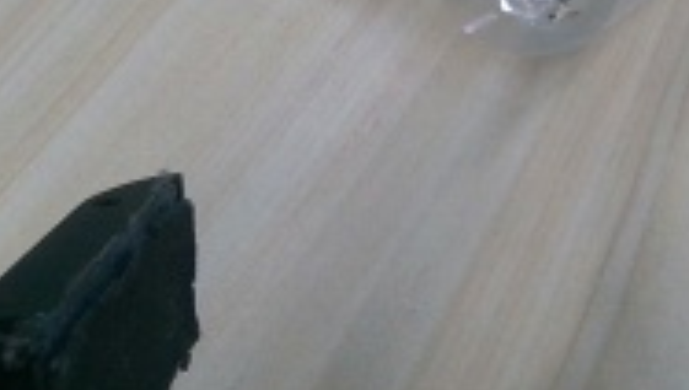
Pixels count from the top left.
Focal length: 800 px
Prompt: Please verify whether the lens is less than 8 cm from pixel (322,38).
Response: Nope

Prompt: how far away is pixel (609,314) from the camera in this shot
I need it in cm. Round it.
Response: Roughly 14 cm from the viewpoint.

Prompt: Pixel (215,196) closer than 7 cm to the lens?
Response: Nope

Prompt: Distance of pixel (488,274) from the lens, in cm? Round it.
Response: About 14 cm.

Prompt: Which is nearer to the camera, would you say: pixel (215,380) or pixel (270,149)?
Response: Pixel (215,380) is nearer.

